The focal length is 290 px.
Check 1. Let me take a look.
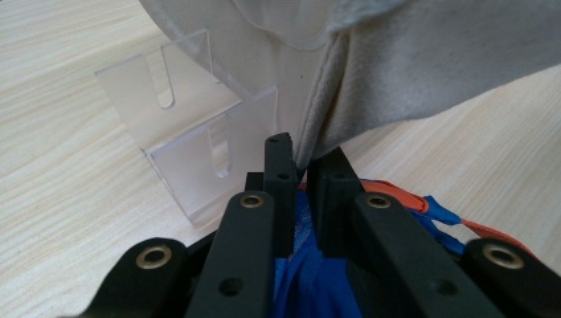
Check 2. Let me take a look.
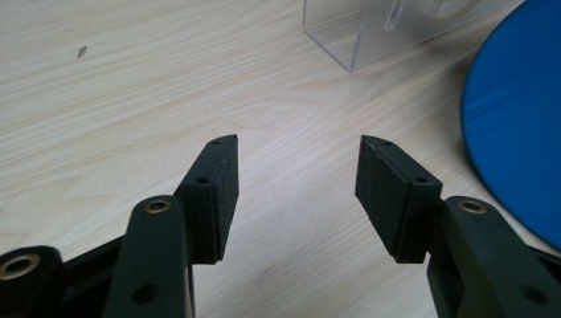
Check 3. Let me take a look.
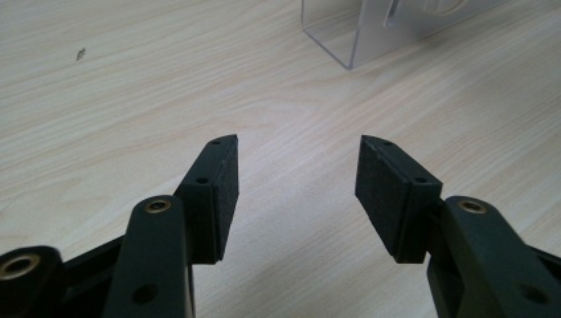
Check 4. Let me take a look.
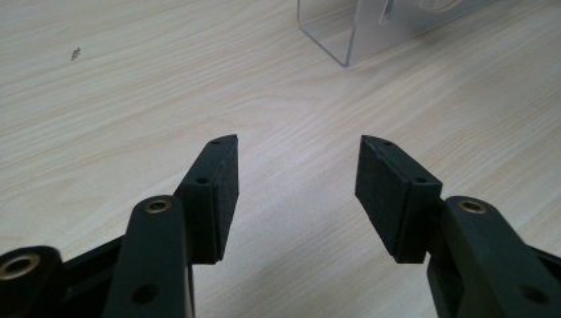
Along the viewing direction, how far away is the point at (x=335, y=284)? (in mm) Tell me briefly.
About 132 mm.
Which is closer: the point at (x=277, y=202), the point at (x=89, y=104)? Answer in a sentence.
That would be the point at (x=277, y=202).
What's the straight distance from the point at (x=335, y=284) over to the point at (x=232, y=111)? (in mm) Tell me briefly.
Around 122 mm.
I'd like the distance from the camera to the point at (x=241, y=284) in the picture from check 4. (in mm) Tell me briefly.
Roughly 133 mm from the viewpoint.
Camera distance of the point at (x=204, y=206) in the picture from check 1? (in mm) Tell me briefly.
Roughly 166 mm.
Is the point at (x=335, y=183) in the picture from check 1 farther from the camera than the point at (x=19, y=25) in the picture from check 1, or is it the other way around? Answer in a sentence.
The point at (x=19, y=25) in the picture from check 1 is further.
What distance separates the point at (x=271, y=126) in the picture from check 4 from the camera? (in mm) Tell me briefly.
Depth: 185 mm.
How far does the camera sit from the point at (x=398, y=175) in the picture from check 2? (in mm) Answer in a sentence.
I'd say 80 mm.
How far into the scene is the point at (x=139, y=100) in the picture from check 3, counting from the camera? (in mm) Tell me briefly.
203 mm or so.
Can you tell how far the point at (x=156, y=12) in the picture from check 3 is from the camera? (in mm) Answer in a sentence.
Its depth is about 265 mm.
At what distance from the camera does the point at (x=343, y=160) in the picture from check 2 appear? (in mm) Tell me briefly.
Depth: 173 mm.
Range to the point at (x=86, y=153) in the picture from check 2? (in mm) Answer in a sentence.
The camera is 177 mm from the point at (x=86, y=153) in the picture from check 2.
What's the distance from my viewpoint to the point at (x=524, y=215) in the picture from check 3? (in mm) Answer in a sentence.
Its depth is about 150 mm.
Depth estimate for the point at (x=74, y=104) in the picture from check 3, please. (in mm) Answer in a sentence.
I'd estimate 203 mm.
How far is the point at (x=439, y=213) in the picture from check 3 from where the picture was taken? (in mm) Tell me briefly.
About 76 mm.
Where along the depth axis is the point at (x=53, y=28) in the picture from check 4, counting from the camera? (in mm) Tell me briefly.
Estimated at 252 mm.
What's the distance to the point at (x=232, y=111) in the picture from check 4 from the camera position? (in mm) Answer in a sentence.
That's 193 mm.
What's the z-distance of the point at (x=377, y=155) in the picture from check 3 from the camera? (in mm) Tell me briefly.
About 93 mm from the camera.
